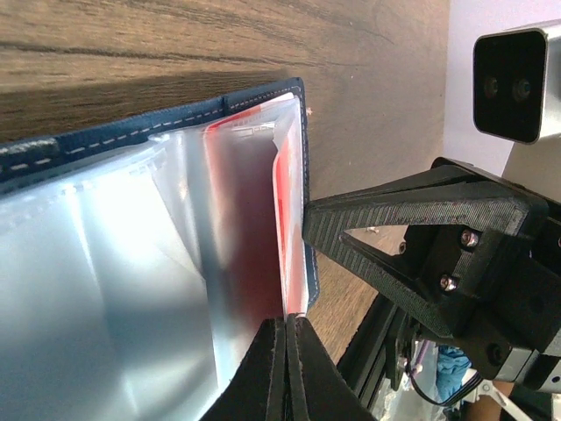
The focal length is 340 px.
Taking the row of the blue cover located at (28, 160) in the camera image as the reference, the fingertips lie below it.
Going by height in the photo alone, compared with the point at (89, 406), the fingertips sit higher.
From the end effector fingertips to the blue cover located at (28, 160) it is 7cm.
